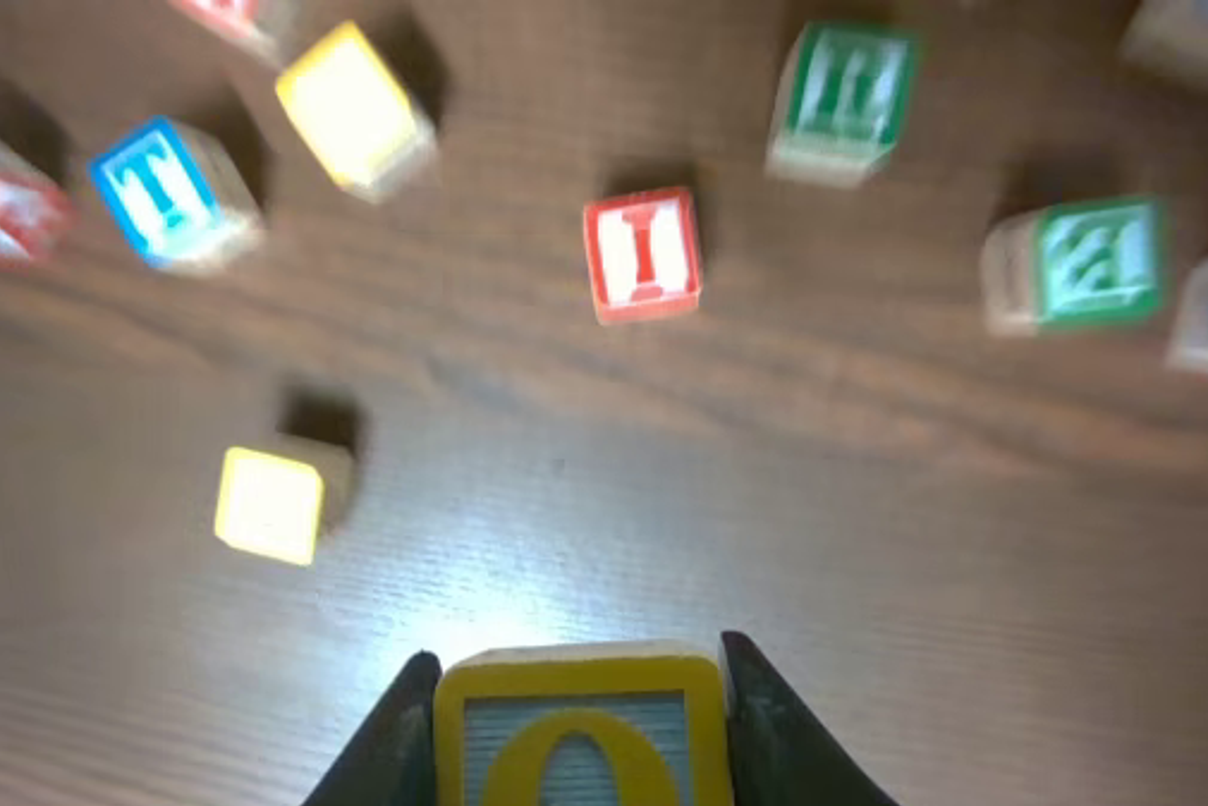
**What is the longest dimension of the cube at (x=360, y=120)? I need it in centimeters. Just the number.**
4.6

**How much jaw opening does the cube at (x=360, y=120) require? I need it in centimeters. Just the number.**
3.1

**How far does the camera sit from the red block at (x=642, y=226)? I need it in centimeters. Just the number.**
21.5

